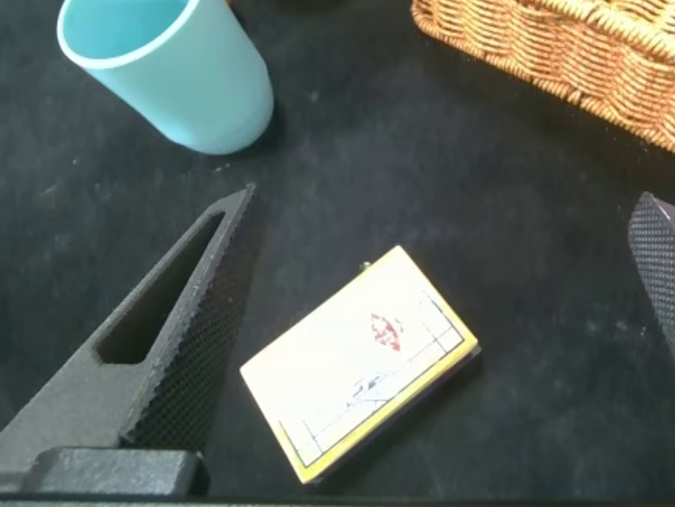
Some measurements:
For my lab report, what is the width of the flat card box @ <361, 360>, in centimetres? 6.2 cm
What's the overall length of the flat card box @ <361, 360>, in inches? 3.8 in
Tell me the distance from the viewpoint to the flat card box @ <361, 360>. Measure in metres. 0.230 m
